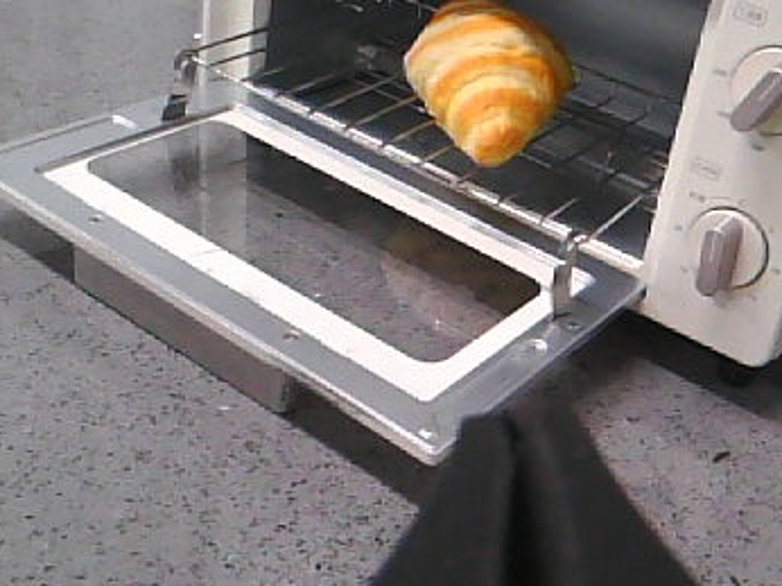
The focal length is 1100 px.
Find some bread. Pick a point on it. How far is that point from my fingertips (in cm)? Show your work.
Where the fingertips would meet: at (532, 492), depth ≈ 11.7 cm
Bread: at (489, 73), depth ≈ 53.5 cm
Ahead = object depth - fingertip depth = 53.5 - 11.7 = 41.8 cm
Right of the fingertips ≈ -1.9 cm
Down from the fingertips ≈ -8.9 cm
Distance = √(ahead² + right² + down²) = √(41.8² + (-1.9)² + (-8.9)²) = 42.8 cm
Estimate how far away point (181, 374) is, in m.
0.461
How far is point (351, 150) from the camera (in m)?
0.593
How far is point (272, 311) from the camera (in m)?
0.456
